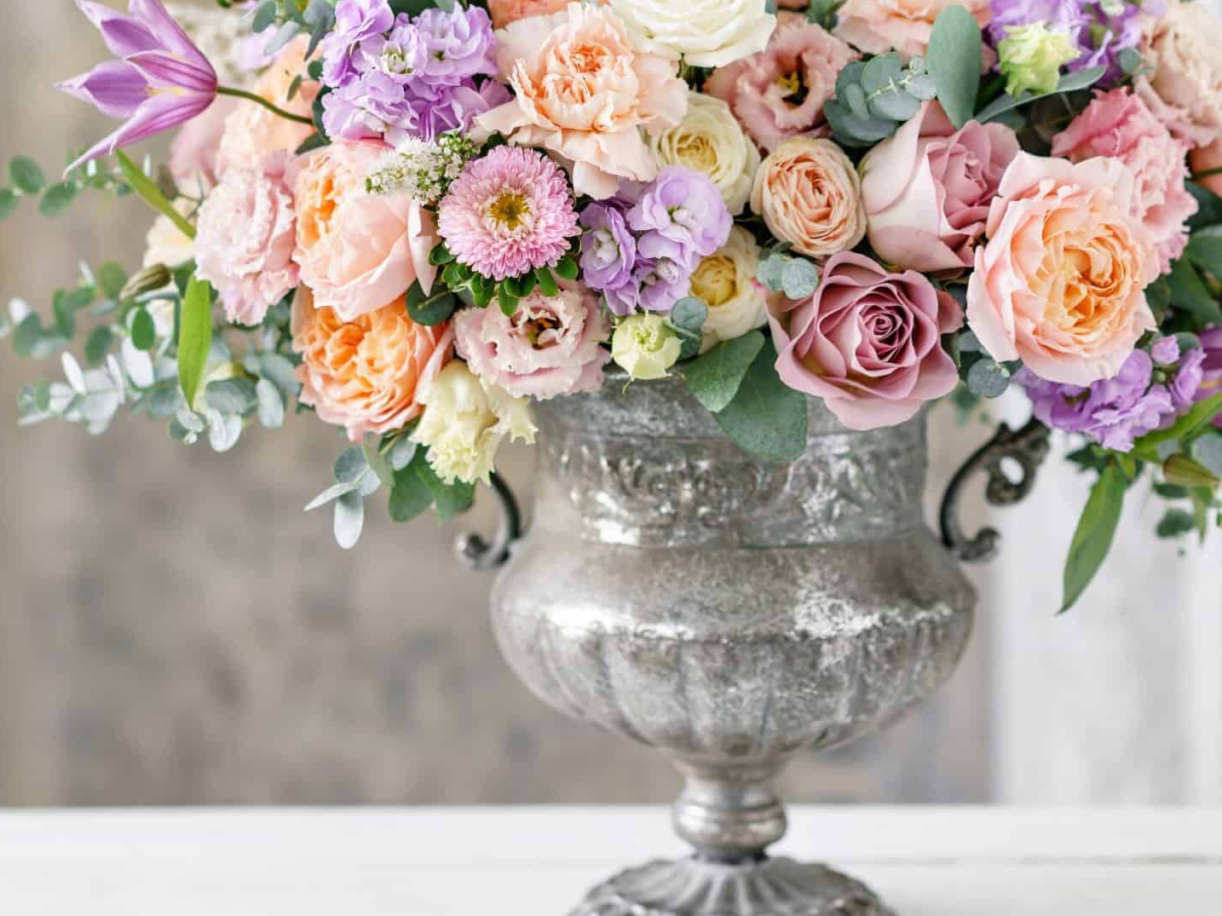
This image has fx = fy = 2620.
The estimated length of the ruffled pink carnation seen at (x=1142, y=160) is 2.5 inches.
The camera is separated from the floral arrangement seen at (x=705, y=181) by 36.5 inches.
